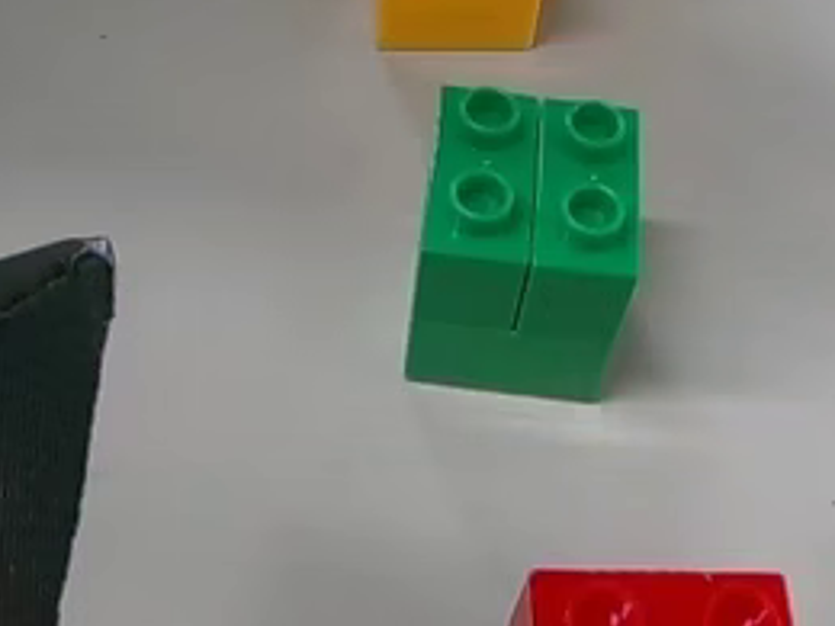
Can you tell how far the green cube at pixel (486, 168) is from the camera? A rough figure will do. The camera is 18 cm from the green cube at pixel (486, 168).
Would a 2.9 cm slot accommodate the green cube at pixel (486, 168) widthwise? (yes/no) yes
